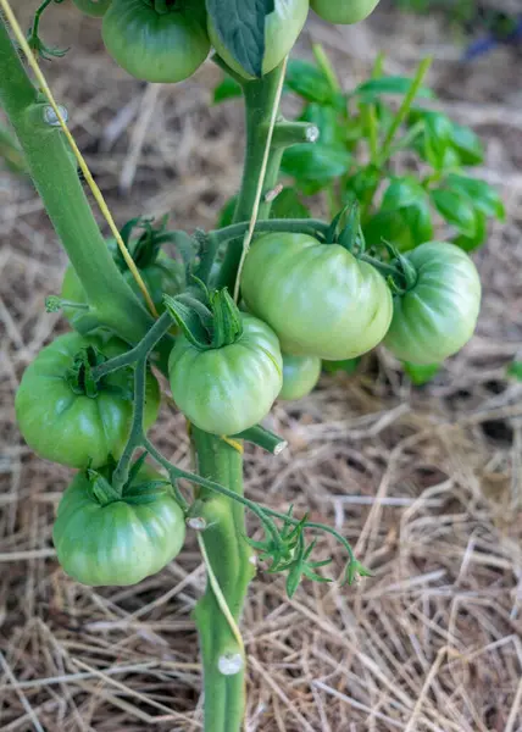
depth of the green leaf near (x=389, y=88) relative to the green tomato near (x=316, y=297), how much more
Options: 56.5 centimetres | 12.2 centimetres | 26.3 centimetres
26.3 centimetres
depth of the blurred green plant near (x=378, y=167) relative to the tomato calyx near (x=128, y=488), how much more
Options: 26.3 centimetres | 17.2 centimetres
26.3 centimetres
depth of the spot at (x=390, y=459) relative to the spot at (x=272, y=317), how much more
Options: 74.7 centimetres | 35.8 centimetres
35.8 centimetres
